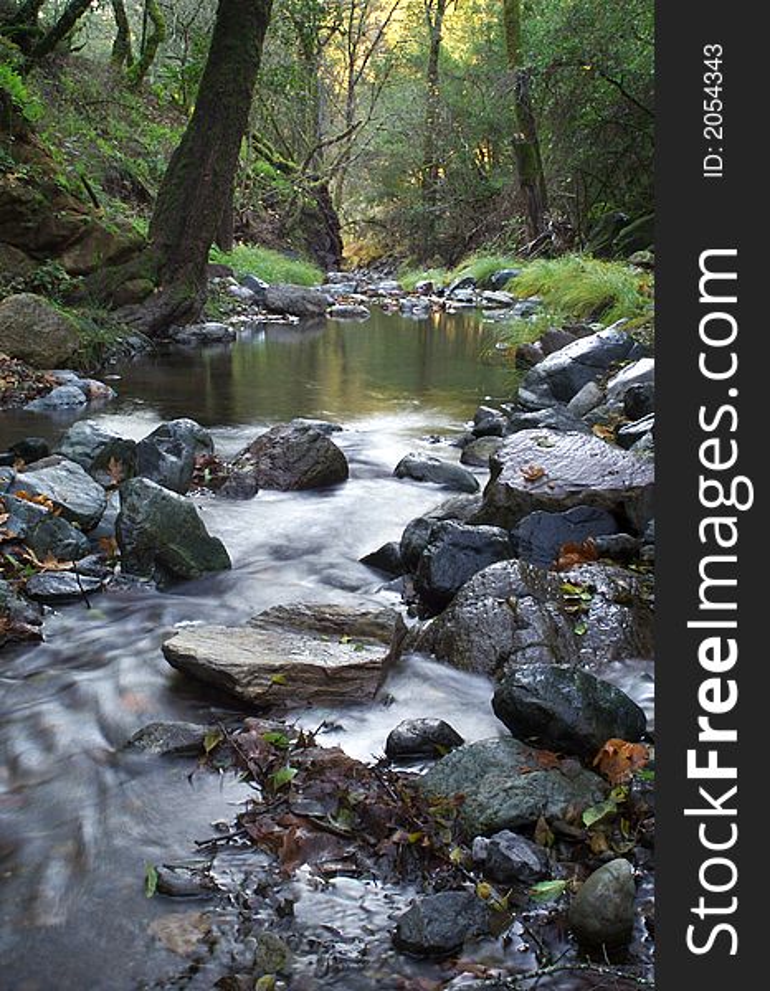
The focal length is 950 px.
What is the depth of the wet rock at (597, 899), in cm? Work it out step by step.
Edge pixels: (613, 859), (613, 950)
Actual size ≈ 20.8 cm
Apparent size = 950 - 859 = 91 px
Distance from the camera = focal length · actual size / apparent size = 950 · 20.8 / 91 = 217.1 cm
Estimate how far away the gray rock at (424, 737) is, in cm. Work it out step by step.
Edge pixels: (384, 748), (464, 740)
Actual size ≈ 26.0 cm
Apparent size = √((464 - 384)² + (748 - 740)²) = 80 px
Distance from the camera = focal length · actual size / apparent size = 950 · 26.0 / 80 = 308.8 cm
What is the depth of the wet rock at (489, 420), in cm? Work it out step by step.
Edge pixels: (472, 422), (507, 422)
Actual size ≈ 29.9 cm
Apparent size = 507 - 472 = 35 px
Distance from the camera = focal length · actual size / apparent size = 950 · 29.9 / 35 = 811.6 cm
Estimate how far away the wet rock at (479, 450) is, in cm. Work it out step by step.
Edge pixels: (460, 462), (503, 439)
Actual size ≈ 37.4 cm
Apparent size = √((503 - 460)² + (462 - 439)²) = 49 px
Distance from the camera = focal length · actual size / apparent size = 950 · 37.4 / 49 = 725.1 cm
